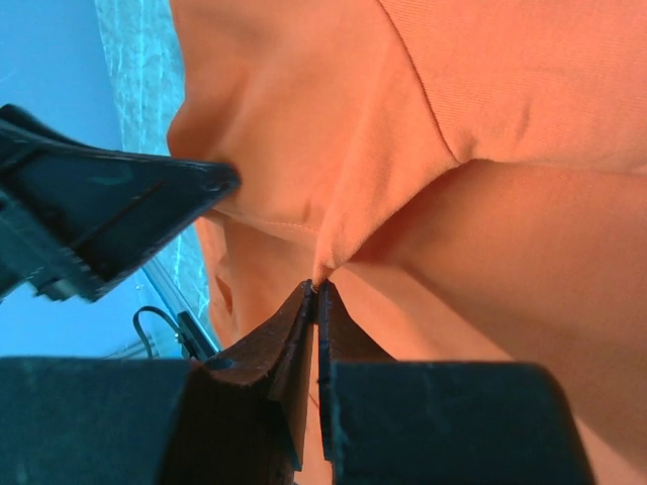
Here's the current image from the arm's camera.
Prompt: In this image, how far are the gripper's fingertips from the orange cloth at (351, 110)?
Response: 2.6 in

